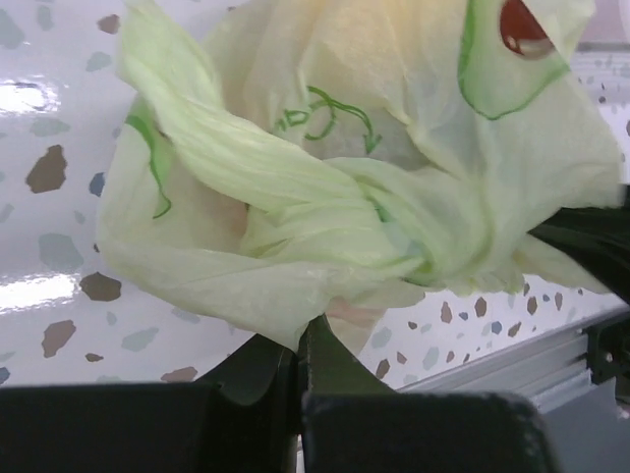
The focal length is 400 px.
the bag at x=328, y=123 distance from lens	0.155 m
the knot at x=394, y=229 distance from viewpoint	0.134 m
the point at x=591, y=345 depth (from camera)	0.426 m
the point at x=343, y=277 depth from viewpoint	0.121 m
